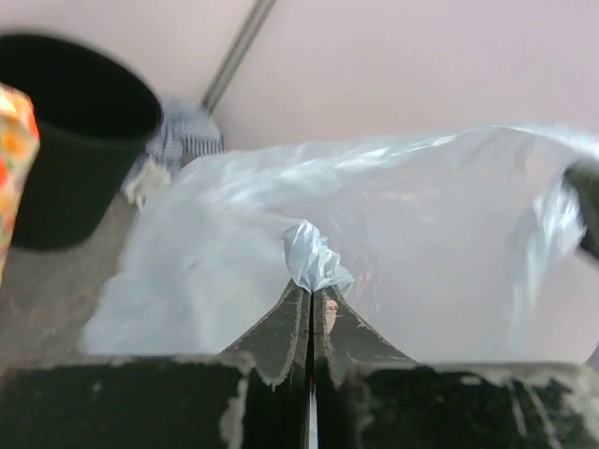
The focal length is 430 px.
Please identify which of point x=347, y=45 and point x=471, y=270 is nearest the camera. point x=471, y=270
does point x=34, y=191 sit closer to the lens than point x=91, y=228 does yep
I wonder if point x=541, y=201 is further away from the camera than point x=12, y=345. nope
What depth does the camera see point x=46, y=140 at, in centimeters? about 52.6 centimetres
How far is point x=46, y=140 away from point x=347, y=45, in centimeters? about 54.0 centimetres
